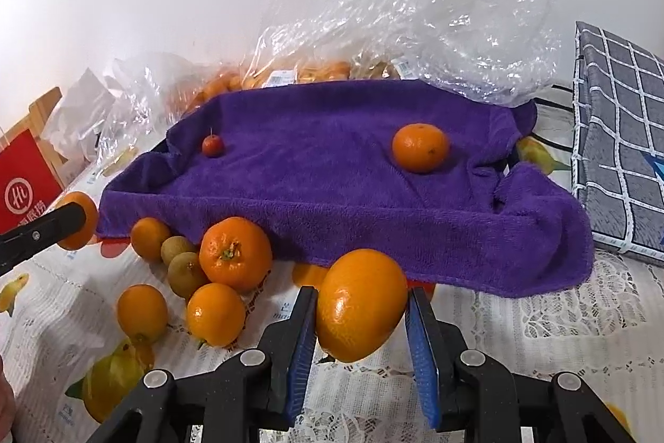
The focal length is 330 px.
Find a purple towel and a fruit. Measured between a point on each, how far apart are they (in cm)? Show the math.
Purple towel: pixel (307, 166), depth: about 26.6 cm
Fruit: pixel (363, 291), depth: about 10.4 cm
Offset in the image plane: about 7.8 cm
Depth offset = 26.6 - 10.4 = 16.2 cm
Straight-line distance = sqrt(offset in the image plane^2 + depth offset^2) = sqrt(7.8^2 + 16.2^2) = 18.0 cm
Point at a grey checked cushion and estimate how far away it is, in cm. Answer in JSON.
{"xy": [627, 102], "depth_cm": 22.6}
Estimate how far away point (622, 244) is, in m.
0.148
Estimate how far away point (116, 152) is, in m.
0.350
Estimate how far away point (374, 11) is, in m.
0.378
